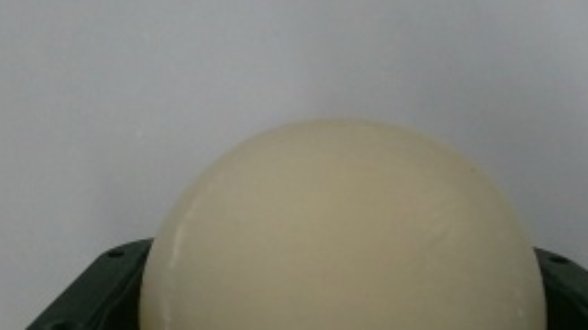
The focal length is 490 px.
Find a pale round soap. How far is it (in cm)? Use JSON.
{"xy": [342, 294], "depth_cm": 8.0}
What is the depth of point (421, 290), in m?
0.080
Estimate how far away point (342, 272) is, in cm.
8.1
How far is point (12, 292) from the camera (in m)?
0.110
